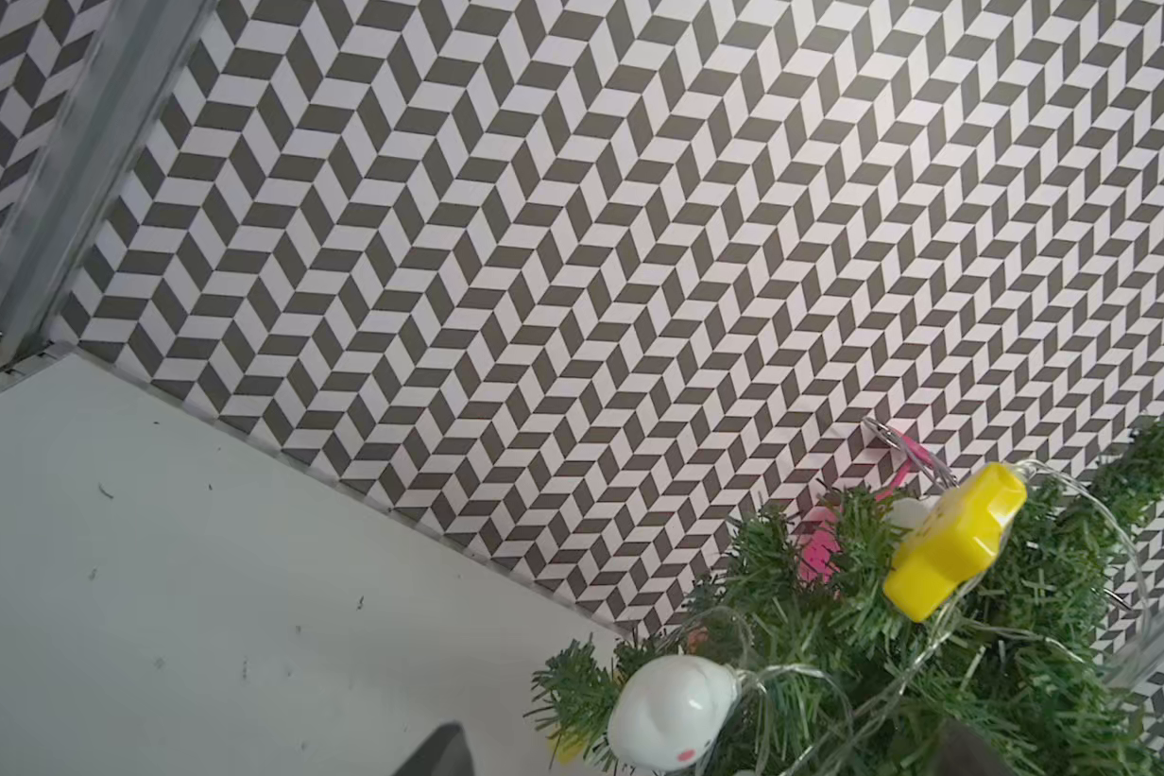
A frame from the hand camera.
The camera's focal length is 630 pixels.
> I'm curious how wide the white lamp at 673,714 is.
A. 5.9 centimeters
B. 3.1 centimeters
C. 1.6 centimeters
B.
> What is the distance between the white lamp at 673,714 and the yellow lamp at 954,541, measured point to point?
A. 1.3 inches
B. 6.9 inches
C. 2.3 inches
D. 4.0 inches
D.
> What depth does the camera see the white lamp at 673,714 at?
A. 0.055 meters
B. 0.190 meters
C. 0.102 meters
B.
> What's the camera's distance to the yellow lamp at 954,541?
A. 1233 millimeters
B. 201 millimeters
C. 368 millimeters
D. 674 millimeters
B.
